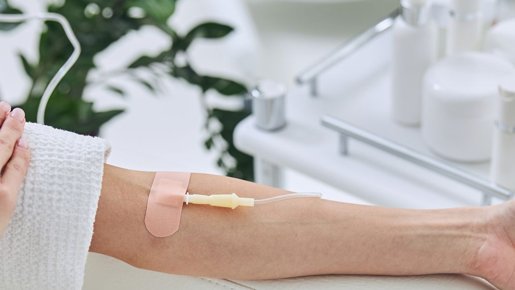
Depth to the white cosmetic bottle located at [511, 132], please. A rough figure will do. 42 in
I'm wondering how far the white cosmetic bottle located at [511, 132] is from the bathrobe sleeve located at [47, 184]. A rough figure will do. 15 in
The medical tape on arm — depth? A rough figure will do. 40 in
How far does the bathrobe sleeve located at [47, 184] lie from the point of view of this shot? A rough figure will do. 38 in
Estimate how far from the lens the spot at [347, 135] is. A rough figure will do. 45 in
